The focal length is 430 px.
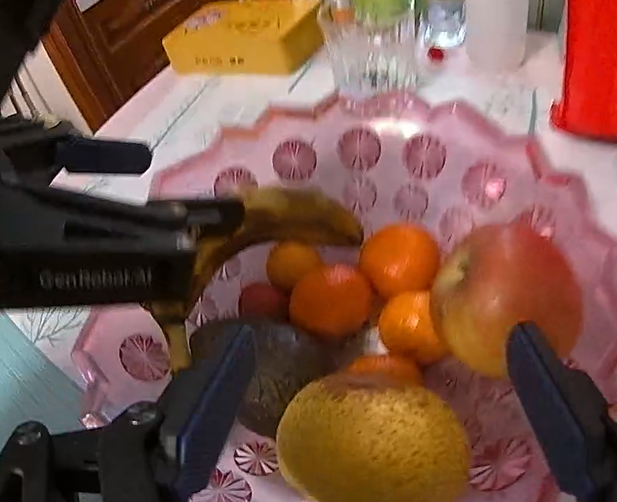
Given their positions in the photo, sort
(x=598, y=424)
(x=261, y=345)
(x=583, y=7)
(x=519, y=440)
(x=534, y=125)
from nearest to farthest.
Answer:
1. (x=598, y=424)
2. (x=519, y=440)
3. (x=261, y=345)
4. (x=583, y=7)
5. (x=534, y=125)

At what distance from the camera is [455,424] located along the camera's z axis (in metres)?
0.13

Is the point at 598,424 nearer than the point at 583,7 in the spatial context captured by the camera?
Yes

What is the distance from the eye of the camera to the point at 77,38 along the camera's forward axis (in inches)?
36.57

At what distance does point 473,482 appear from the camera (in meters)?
0.15

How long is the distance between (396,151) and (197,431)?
0.733 feet

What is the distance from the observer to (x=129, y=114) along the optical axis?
1.523 feet

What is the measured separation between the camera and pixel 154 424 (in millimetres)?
80

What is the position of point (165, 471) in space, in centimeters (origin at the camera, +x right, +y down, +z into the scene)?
(-2.9, 4.2, 7.1)

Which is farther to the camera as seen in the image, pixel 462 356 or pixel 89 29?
pixel 89 29

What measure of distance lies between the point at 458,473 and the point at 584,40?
0.953 feet

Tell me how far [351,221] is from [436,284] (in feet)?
0.28

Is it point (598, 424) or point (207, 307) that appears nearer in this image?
point (598, 424)

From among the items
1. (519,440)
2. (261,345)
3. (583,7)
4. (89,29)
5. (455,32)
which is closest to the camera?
(519,440)

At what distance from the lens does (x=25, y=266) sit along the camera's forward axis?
0.09m

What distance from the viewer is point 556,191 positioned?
7.63 inches

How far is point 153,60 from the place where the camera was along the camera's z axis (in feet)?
4.14

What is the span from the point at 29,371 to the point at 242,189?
0.23 m

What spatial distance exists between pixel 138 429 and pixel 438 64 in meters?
0.41

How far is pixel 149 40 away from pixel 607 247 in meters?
1.43

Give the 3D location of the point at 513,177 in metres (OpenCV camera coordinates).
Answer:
(0.114, -0.041, 0.217)

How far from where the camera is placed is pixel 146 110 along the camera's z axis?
0.46 meters

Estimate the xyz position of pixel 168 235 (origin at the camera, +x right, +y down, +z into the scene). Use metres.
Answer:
(-0.045, -0.004, 0.131)
